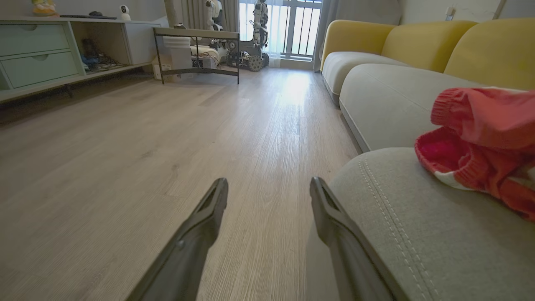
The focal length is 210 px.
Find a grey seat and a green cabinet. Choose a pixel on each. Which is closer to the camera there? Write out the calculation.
Grey seat: at (396, 217), depth: about 19.4 cm
Green cabinet: at (37, 63), depth: about 109.4 cm
Compare the depths: 19.4 < 109.4
Closer to the camera: grey seat
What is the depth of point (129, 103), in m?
1.449
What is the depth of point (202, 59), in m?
2.517
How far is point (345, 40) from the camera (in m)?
2.380
